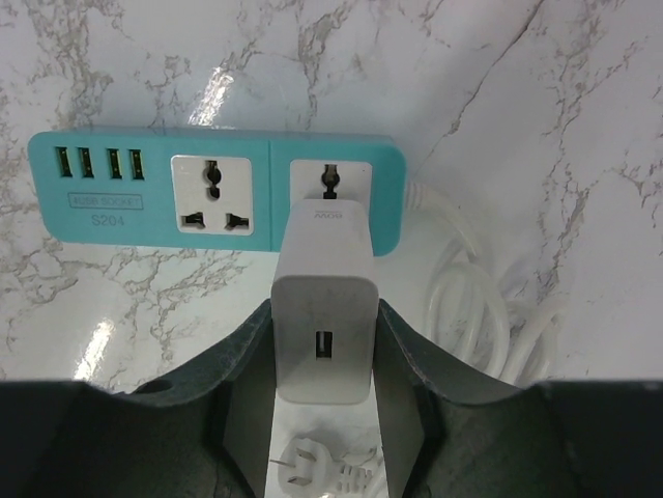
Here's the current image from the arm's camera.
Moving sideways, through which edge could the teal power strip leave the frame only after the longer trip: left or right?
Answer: Right.
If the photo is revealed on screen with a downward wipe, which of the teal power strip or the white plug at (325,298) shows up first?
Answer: The teal power strip.
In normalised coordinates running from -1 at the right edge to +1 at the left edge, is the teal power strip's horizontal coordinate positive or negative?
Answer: Positive.
